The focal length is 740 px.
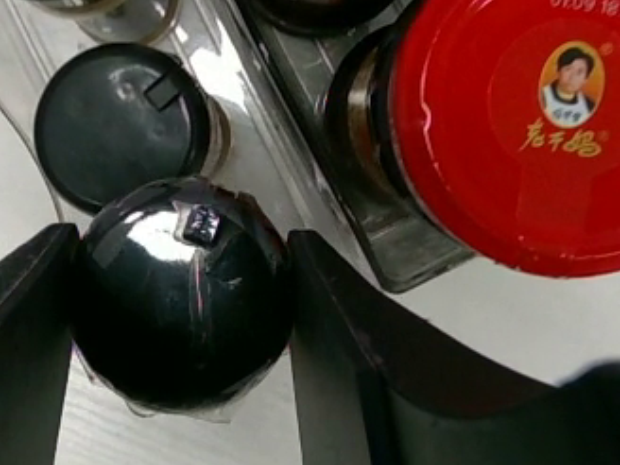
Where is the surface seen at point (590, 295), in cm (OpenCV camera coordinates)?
(10.2, 2.2, 28.9)

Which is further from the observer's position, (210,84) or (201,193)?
(210,84)

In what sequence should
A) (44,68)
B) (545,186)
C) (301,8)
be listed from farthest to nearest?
(44,68) > (301,8) > (545,186)

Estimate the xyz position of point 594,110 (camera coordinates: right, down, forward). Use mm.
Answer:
(51, -23, 141)

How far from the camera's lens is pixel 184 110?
6.40 inches

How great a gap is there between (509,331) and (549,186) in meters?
0.156

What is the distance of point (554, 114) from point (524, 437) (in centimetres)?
10.4

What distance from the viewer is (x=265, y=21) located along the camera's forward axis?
263 millimetres

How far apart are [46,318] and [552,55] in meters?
0.100

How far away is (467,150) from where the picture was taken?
0.140m

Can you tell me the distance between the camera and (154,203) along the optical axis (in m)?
0.129

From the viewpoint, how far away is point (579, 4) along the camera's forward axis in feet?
0.453

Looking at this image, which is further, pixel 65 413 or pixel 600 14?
pixel 65 413

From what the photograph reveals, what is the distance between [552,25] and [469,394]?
0.294 ft

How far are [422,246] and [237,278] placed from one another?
0.348 feet

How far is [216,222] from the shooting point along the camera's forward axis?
128 millimetres

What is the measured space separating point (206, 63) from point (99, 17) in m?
0.067

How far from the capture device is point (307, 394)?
11.9cm

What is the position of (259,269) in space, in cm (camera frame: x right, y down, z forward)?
(-0.9, 0.6, 13.0)

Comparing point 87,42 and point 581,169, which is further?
point 87,42

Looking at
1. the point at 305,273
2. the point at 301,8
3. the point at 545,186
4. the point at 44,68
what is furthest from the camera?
the point at 44,68

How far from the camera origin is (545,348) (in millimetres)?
290

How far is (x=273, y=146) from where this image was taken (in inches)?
10.64
